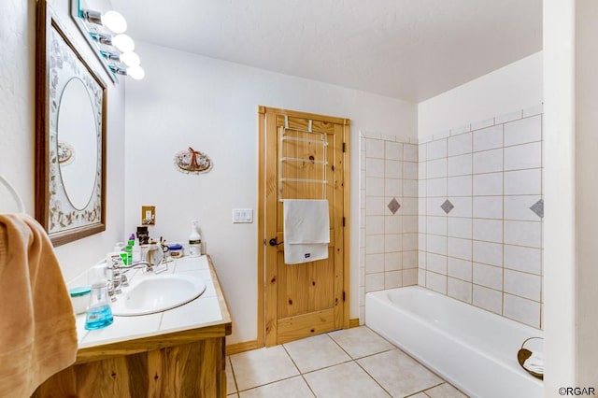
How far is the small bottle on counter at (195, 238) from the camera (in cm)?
190.3
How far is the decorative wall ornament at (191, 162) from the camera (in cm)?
198.1
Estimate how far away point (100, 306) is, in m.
0.882
